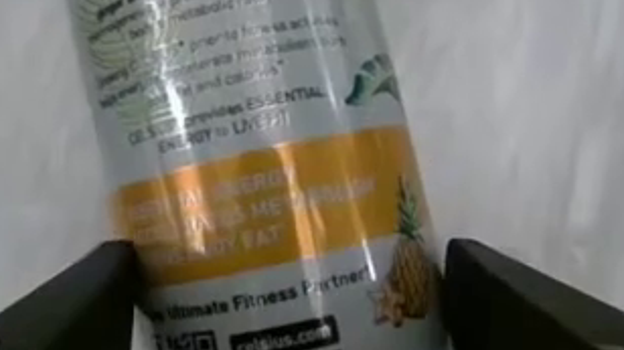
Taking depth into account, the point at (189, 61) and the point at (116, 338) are 4.0 cm apart.
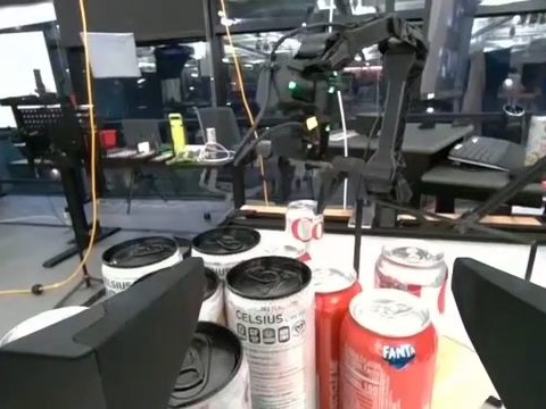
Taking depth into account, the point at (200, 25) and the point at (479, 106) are 263.5 cm apart.
